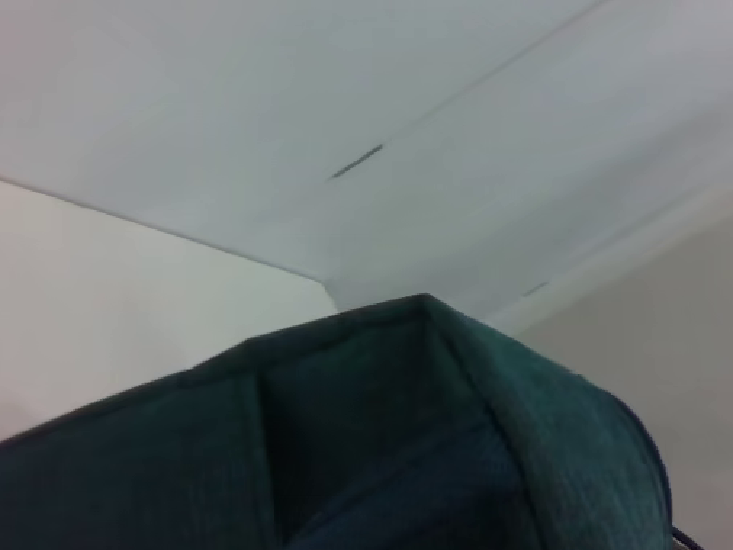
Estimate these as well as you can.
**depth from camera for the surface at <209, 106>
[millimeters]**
485 millimeters.

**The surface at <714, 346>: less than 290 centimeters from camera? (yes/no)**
Yes.

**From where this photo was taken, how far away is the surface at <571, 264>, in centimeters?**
124.2 centimeters.

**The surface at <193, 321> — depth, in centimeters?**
57.9 centimeters.

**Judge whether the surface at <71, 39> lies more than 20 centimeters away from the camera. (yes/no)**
Yes.

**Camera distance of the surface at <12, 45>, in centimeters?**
37.5 centimeters.

